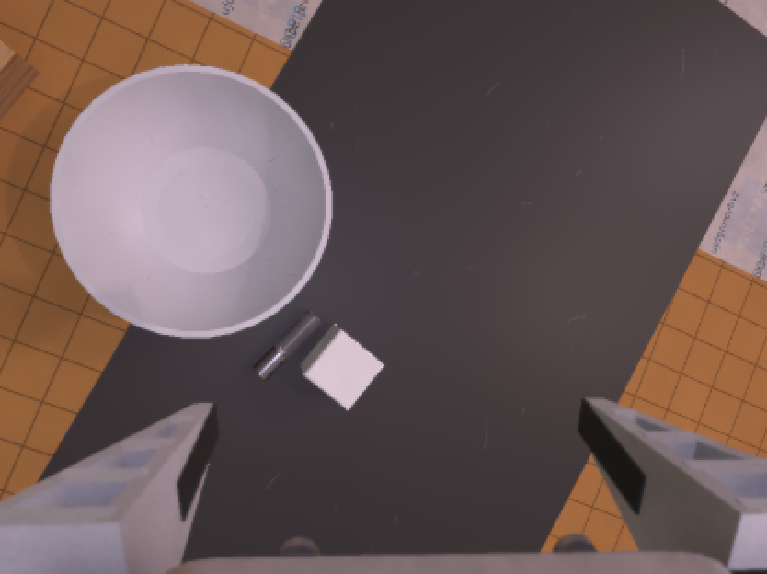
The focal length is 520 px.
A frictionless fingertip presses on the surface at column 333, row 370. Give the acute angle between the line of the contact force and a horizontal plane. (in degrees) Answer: 90
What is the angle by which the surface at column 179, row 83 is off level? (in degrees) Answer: 69
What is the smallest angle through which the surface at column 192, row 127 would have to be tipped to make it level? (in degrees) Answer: 43
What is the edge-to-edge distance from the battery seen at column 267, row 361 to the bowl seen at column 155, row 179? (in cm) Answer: 2.7
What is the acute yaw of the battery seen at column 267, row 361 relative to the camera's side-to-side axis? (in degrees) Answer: 45
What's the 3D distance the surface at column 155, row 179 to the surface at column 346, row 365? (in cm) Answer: 14.0
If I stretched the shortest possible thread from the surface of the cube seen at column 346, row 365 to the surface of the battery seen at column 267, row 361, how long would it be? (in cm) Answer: 0.6
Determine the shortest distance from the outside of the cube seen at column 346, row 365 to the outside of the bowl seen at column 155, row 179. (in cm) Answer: 3.2
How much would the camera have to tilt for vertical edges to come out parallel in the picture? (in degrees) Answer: 77
